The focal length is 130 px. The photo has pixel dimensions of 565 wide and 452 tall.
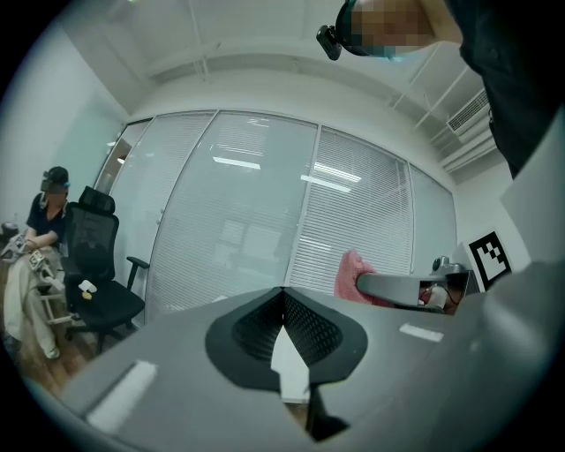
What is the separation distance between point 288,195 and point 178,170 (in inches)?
40.16

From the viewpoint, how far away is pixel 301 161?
3.502 feet

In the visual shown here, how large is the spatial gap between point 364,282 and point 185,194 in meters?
1.25

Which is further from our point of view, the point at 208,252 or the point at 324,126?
the point at 324,126

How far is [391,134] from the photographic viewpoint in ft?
4.10

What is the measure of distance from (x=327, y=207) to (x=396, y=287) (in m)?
0.94

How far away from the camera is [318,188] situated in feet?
3.37

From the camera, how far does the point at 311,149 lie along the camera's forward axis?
43.42 inches

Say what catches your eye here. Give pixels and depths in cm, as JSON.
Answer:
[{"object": "cloth", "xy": [350, 273], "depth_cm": 16.1}]

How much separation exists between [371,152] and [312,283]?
1.42 metres

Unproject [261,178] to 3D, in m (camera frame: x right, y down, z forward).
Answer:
(-0.164, -0.355, 1.010)

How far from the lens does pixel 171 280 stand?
0.81 m

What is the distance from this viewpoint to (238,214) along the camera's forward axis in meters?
0.94

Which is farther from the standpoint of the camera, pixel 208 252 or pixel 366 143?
pixel 366 143

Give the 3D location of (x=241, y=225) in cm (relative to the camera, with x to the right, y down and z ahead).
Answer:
(-29.4, 1.3, 92.6)

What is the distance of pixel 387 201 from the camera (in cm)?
105.8

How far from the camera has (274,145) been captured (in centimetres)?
108.8

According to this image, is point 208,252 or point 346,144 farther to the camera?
point 346,144
